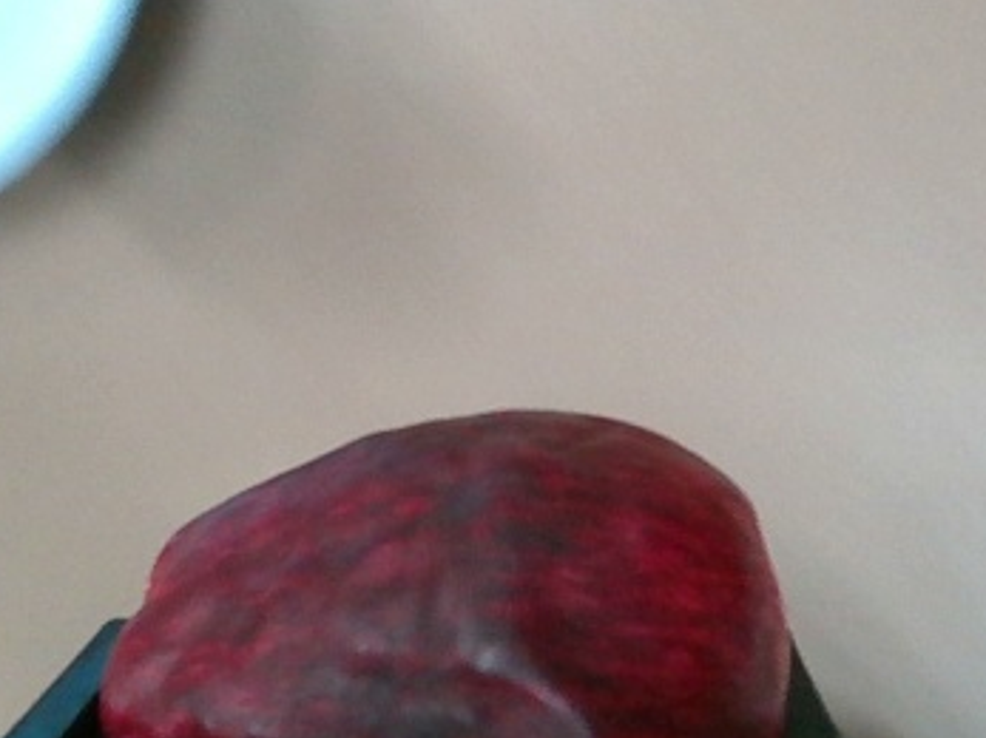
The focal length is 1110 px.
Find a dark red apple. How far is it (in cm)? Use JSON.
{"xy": [444, 688], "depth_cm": 10.8}
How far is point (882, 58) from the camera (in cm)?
30.4
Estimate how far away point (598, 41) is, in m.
0.31
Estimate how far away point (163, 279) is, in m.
0.34
